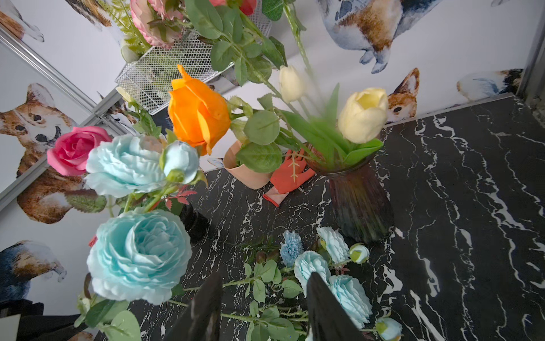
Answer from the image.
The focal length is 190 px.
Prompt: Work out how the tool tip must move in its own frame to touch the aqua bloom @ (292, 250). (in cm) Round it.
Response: 5cm to the right, 22cm down, 22cm forward

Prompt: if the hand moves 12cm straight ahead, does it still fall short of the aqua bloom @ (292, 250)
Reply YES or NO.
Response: YES

